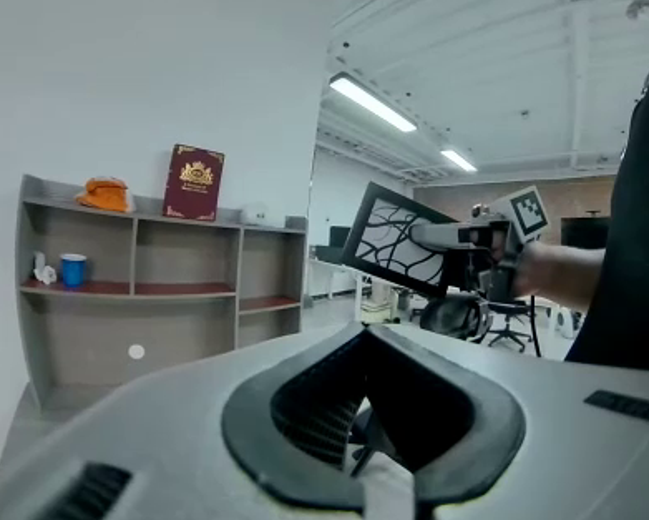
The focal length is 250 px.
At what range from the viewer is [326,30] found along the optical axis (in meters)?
1.00

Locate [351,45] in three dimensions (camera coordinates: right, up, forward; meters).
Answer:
(0.189, 1.952, 1.758)

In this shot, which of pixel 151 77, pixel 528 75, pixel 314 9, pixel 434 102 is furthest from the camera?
pixel 434 102

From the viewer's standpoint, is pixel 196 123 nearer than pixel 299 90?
Yes

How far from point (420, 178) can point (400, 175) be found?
55.8 cm

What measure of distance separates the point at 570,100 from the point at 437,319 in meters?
3.36

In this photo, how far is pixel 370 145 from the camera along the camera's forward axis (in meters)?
3.96

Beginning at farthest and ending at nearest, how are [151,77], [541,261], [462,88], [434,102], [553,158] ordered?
[553,158], [434,102], [462,88], [151,77], [541,261]

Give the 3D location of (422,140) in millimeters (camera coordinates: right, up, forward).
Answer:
(1641, 1984, 3660)

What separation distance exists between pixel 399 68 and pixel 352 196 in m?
2.79

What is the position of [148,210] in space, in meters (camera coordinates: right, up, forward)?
(-0.556, 0.130, 0.713)

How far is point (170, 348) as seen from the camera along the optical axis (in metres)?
0.82

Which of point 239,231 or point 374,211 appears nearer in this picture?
point 374,211

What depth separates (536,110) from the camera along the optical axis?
2.14 meters

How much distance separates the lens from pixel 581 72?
118.2cm

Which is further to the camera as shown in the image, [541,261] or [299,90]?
[299,90]

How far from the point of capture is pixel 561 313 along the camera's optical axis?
7.769 feet

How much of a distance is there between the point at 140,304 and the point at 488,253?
933 millimetres

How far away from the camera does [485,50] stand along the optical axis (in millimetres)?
1460

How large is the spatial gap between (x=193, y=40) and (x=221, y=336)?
108.9 cm

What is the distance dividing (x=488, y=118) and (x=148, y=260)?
391.3 cm

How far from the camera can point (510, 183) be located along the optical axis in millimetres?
4250

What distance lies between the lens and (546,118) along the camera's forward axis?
2.24 m
